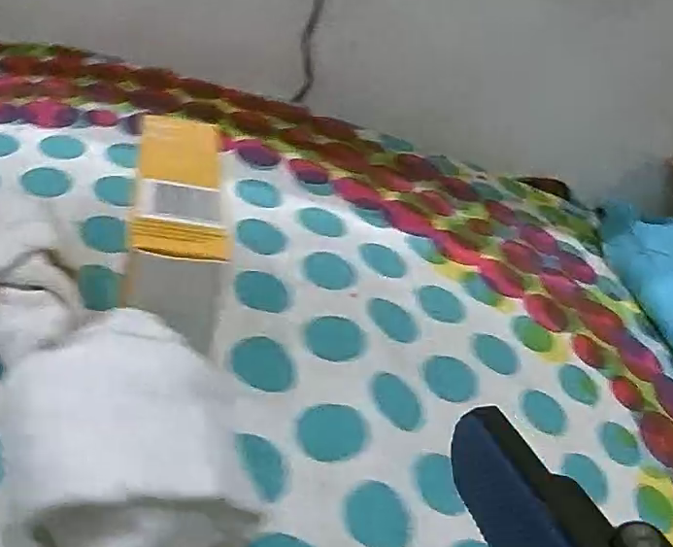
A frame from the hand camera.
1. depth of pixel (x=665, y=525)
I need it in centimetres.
20.8
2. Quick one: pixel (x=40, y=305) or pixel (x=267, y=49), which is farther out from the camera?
pixel (x=267, y=49)
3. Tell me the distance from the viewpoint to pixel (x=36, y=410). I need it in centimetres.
11.8
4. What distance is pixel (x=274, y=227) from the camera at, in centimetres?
27.6
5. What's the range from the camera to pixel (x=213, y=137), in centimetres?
22.0
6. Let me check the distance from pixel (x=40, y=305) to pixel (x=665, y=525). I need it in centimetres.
25.3
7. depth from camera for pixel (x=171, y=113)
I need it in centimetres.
33.4
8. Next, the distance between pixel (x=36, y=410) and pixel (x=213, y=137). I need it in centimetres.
13.3
